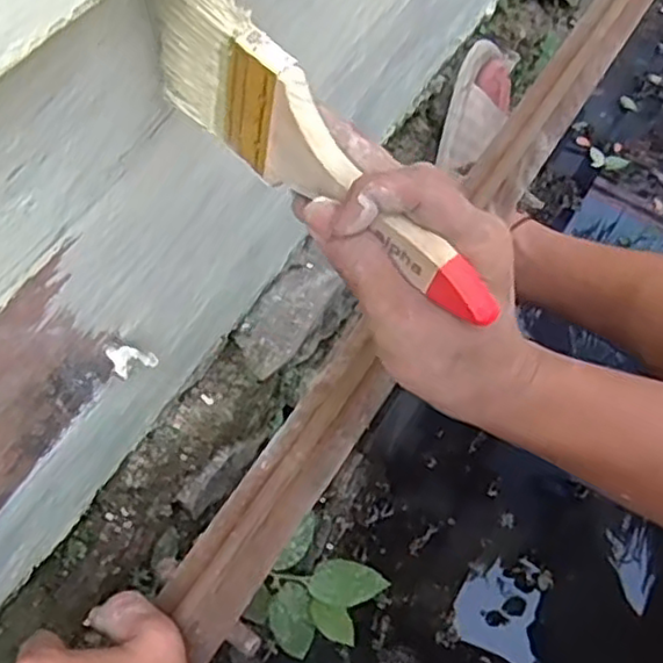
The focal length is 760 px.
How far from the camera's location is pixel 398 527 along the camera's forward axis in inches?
29.86

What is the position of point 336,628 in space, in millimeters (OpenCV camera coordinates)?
(3, 196, 510)

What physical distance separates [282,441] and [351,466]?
35.5 cm

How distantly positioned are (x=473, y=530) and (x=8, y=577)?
1.463 feet

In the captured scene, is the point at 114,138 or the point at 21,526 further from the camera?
the point at 21,526

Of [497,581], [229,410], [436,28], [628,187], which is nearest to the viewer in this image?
[229,410]

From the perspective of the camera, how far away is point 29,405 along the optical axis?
1.335 feet

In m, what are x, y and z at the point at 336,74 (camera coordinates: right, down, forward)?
(0.003, -0.183, 0.532)

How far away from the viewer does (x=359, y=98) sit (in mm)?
584

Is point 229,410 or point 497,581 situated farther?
point 497,581

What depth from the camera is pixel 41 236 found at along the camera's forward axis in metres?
0.349

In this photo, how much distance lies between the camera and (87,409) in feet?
1.501

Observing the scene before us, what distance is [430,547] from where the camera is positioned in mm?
755

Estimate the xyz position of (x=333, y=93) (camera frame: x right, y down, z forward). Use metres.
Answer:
(0.002, -0.172, 0.541)

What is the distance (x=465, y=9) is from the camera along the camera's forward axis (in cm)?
68.1

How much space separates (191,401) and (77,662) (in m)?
0.255

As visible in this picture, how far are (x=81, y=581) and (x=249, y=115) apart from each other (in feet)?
1.222

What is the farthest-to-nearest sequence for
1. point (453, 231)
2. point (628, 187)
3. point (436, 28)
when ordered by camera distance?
point (628, 187) > point (436, 28) > point (453, 231)

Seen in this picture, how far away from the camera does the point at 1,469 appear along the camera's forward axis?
1.350 ft

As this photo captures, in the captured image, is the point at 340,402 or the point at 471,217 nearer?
the point at 471,217

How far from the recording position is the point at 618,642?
715 millimetres

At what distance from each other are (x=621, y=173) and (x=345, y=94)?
550 mm
